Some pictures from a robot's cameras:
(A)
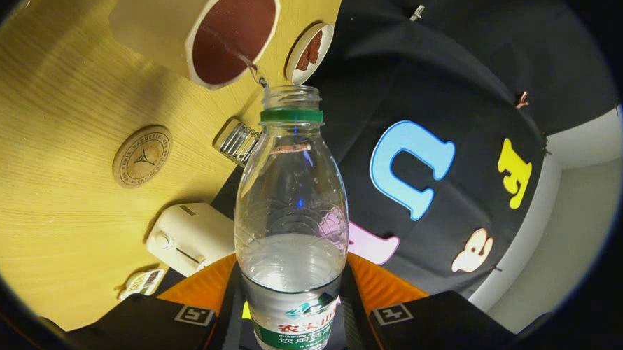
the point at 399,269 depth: 28.8 inches
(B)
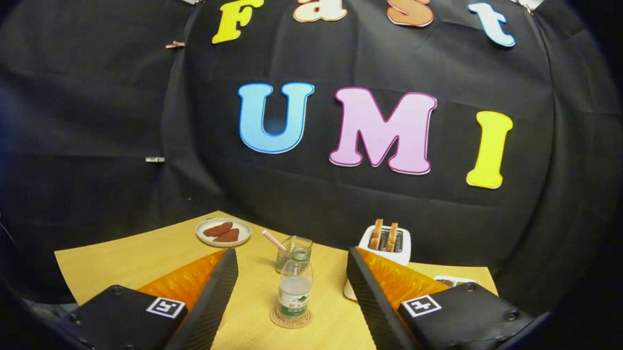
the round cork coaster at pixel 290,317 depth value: 14.8 inches
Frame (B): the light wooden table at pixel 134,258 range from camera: 19.9 inches
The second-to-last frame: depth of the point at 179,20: 2.6 inches
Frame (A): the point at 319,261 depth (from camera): 3.8 inches
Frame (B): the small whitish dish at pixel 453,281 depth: 19.0 inches
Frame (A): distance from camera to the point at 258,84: 15.8 inches
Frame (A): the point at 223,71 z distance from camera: 5.1 inches
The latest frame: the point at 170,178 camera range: 42.6 inches
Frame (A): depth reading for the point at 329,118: 28.3 inches
